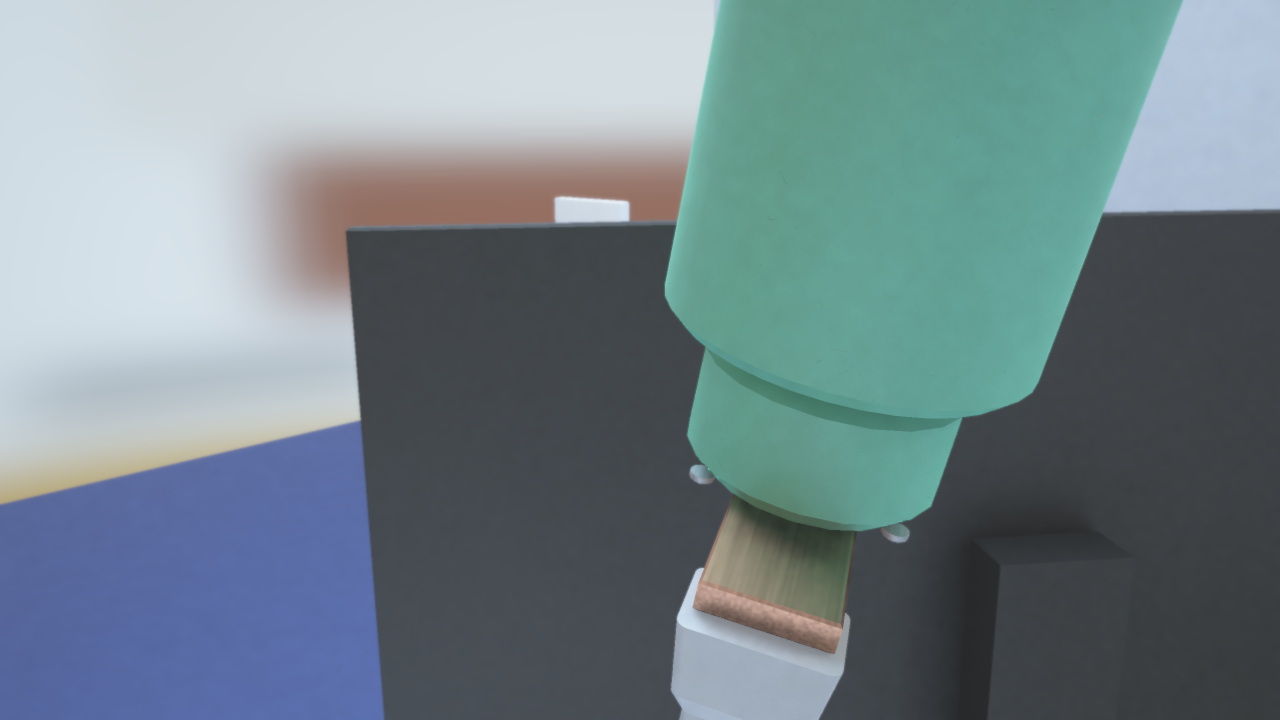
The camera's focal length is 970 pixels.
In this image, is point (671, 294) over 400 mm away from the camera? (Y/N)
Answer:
N
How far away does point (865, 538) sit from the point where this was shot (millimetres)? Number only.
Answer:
390
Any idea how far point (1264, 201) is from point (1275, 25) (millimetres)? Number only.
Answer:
513
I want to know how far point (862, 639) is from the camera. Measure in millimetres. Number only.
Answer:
401
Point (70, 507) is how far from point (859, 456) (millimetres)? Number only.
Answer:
4080
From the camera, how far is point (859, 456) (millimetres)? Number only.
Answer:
164
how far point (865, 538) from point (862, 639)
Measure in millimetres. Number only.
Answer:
45
